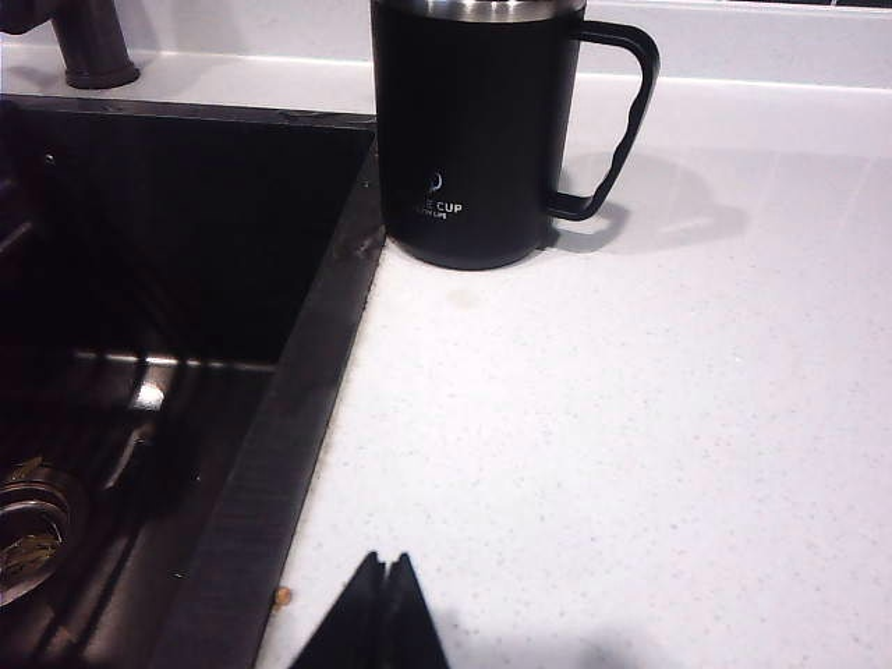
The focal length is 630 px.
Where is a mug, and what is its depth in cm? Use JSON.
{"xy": [475, 75], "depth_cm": 23.1}
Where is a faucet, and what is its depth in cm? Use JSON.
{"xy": [85, 24], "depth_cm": 42.2}
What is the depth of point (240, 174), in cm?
41.2
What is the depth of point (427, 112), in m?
0.24
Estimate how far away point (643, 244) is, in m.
0.31
